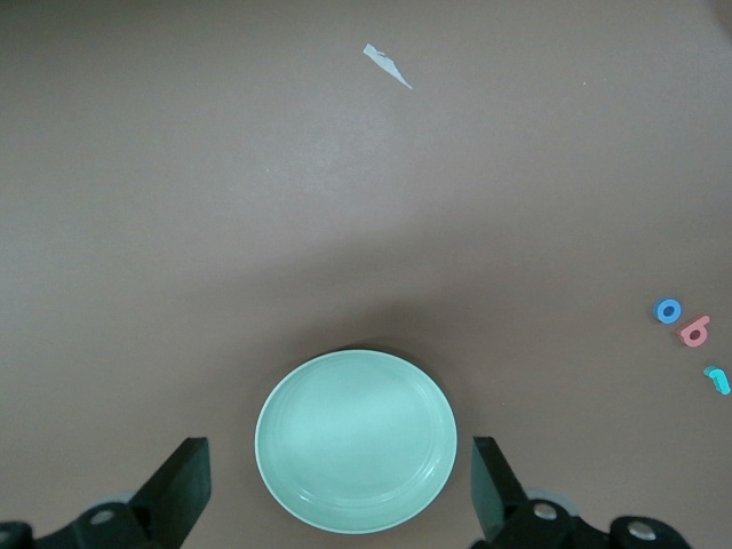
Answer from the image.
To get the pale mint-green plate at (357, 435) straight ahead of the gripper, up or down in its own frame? down
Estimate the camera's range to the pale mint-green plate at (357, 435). 452 mm
